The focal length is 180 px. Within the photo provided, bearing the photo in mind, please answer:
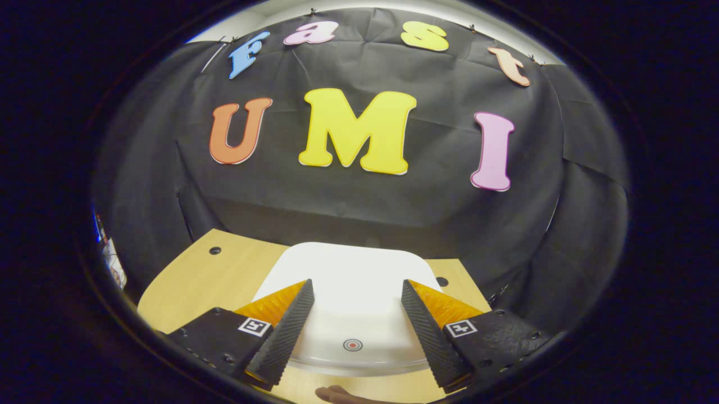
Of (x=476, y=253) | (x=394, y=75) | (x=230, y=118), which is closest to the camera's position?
(x=394, y=75)

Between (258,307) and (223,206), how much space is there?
2.402 ft

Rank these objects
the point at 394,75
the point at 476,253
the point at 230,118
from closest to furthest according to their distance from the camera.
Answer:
the point at 394,75 → the point at 230,118 → the point at 476,253

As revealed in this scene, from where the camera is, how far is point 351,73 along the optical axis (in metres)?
0.416

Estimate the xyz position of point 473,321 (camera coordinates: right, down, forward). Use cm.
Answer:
(5.8, 6.8, 6.1)

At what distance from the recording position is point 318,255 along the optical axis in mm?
234

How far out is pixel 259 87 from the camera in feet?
1.416

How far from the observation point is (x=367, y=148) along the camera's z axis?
512 millimetres

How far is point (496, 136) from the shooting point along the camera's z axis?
0.424m

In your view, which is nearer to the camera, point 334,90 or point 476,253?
point 334,90

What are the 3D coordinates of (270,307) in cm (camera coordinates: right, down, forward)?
(-6.2, 7.6, 9.2)

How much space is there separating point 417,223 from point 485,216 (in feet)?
0.902

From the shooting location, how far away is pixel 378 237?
621 millimetres

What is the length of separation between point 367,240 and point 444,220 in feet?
0.935

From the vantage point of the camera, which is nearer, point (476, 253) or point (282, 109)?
point (282, 109)

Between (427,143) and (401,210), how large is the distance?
25.8 centimetres

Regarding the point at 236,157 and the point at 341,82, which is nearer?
the point at 341,82

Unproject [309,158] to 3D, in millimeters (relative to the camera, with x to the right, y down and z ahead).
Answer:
(-167, -179, 531)

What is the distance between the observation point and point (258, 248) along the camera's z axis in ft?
1.998

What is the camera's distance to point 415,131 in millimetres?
477

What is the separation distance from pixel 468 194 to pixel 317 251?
1.699ft

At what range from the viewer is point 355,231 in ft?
2.022

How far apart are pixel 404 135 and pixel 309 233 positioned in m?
0.501
